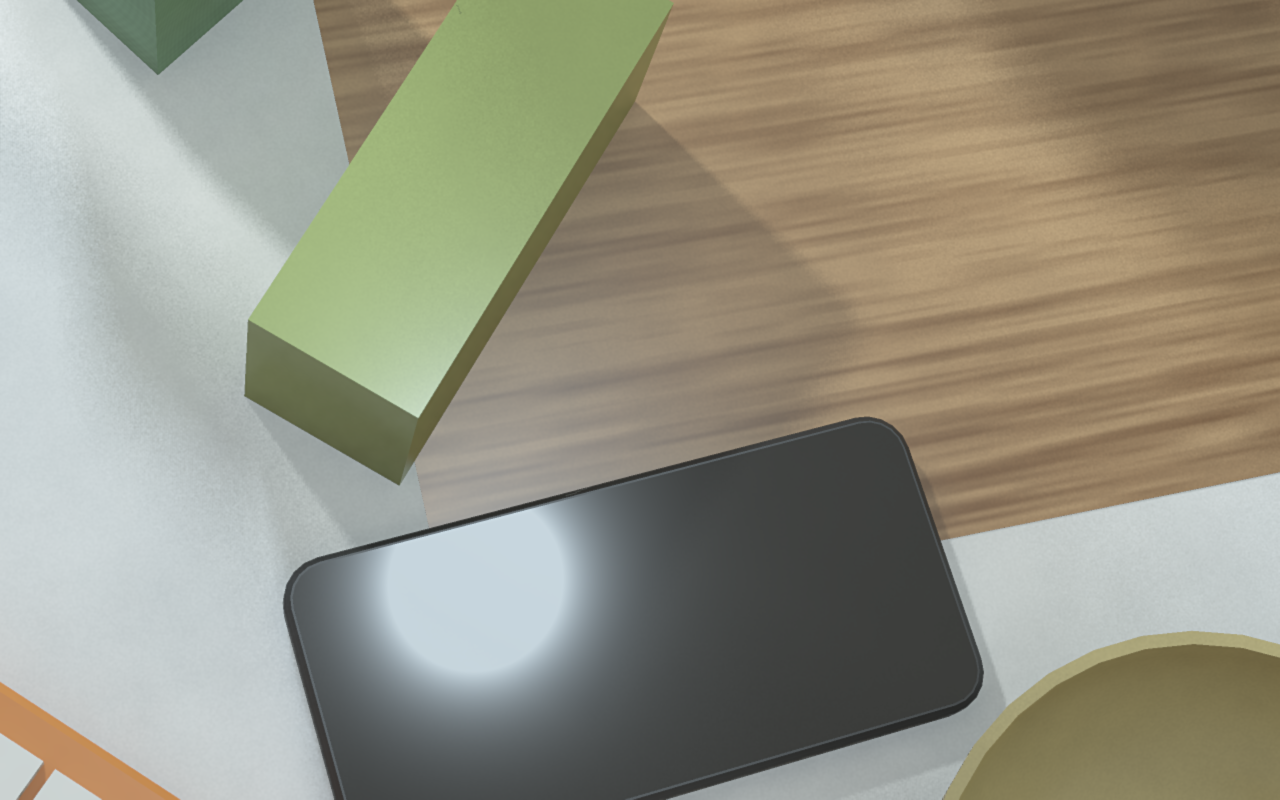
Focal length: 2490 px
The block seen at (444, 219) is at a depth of 0.537 metres.
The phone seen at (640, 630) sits 0.565 metres from the camera.
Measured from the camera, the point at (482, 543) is 0.565 metres away.
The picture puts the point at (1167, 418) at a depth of 0.611 metres.
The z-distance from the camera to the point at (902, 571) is 0.579 metres.
